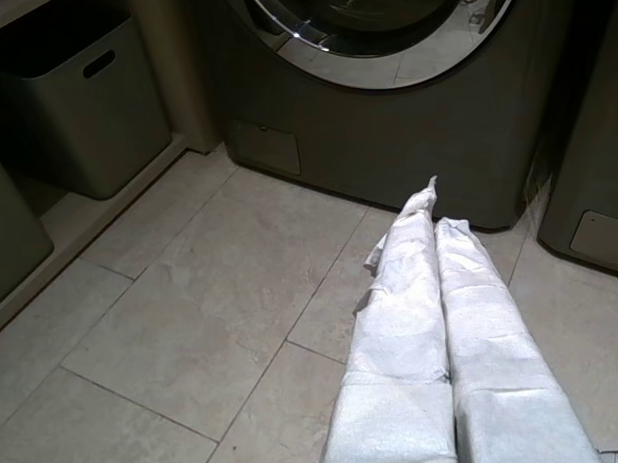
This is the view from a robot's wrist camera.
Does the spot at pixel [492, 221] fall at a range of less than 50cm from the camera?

no

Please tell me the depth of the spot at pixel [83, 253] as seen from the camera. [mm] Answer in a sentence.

Along the camera's viewing axis, the spot at pixel [83, 253] is 1169mm out.

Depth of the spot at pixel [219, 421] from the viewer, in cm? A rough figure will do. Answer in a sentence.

From the viewpoint of this photo, the spot at pixel [219, 421] is 90cm away.

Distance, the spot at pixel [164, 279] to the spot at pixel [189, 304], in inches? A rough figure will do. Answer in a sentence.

The estimated distance from the spot at pixel [189, 304] to the spot at pixel [164, 279] is 3in.

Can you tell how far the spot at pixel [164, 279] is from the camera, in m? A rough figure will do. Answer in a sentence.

From the viewpoint of this photo, the spot at pixel [164, 279] is 1.11m away.

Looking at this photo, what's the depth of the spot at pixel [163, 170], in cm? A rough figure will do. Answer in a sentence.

Measured from the camera, the spot at pixel [163, 170] is 130cm away.

